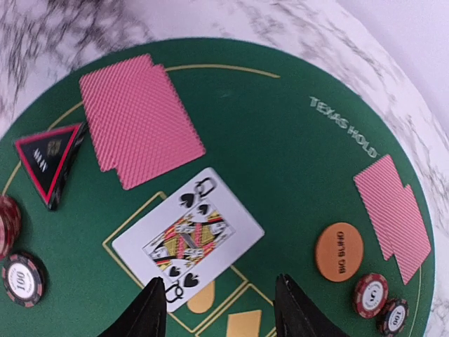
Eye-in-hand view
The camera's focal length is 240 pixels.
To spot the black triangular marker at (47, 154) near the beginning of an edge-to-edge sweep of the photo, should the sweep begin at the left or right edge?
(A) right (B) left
(B) left

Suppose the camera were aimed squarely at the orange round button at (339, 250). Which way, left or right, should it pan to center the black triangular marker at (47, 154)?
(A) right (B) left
(B) left

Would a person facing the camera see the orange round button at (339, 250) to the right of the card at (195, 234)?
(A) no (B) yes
(A) no

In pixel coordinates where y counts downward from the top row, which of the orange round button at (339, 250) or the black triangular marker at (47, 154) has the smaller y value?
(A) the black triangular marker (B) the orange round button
(A) the black triangular marker

